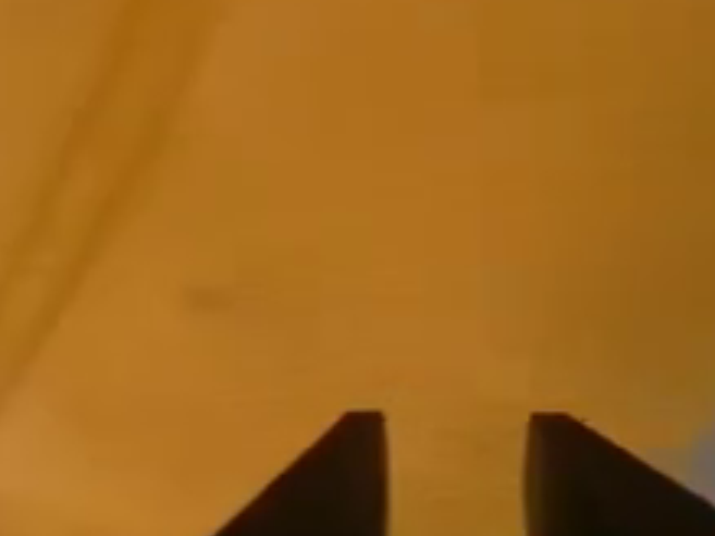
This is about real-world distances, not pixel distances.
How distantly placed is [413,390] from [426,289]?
0.015m

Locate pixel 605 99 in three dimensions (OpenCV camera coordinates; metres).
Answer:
(0.032, -0.021, 0.135)

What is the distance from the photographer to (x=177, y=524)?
0.163 metres

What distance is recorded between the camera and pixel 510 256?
14.4 centimetres

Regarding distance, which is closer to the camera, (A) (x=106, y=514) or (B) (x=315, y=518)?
(B) (x=315, y=518)

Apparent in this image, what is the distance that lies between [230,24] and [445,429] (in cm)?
6.4

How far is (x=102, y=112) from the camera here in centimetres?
15.0

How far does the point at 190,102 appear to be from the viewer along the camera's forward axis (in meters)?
0.147

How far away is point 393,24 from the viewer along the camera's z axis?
0.453 ft

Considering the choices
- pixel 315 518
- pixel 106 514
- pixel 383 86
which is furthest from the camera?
pixel 106 514

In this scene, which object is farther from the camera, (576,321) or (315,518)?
(576,321)

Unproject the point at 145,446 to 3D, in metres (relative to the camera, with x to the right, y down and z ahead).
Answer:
(-0.032, 0.027, 0.161)

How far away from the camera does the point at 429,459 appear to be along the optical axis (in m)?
0.154

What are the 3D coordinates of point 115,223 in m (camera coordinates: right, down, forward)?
(-0.035, -0.006, 0.153)

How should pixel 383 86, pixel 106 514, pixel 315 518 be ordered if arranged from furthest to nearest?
1. pixel 106 514
2. pixel 383 86
3. pixel 315 518

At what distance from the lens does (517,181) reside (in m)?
0.141

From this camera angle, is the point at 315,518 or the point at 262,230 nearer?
the point at 315,518

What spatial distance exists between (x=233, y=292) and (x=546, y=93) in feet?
0.170

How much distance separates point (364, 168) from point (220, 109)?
22 millimetres

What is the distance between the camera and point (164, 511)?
0.163 metres

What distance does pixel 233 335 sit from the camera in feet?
0.502

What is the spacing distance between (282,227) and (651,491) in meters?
0.076

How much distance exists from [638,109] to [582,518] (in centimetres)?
6.8
